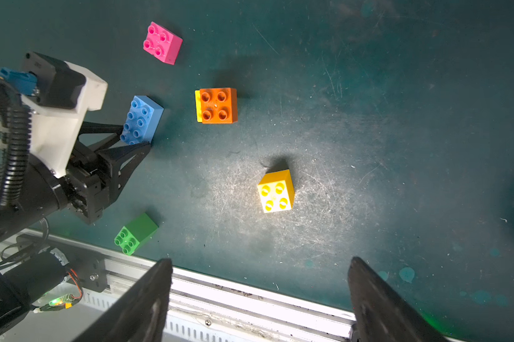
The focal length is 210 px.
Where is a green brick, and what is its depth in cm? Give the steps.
Location: (140, 229)
Edges: (127, 224), (144, 243)
Size in pixels = sqrt((144 - 127)**2 + (243 - 224)**2) = 25 px
True size ~ 3.6 cm
Distance = focal length * true size / size in pixels = 210 * 3.6 / 25 = 30.2 cm
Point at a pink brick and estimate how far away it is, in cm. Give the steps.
Location: (161, 43)
Edges: (155, 56), (169, 31)
Size in pixels = sqrt((169 - 155)**2 + (56 - 31)**2) = 29 px
True size ~ 3.2 cm
Distance = focal length * true size / size in pixels = 210 * 3.2 / 29 = 23.2 cm
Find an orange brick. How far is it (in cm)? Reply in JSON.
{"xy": [217, 103], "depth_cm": 20.4}
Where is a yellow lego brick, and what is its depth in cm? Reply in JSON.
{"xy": [275, 186], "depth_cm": 22.4}
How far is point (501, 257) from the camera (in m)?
0.222
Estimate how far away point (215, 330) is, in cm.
33.8
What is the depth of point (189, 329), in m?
0.354
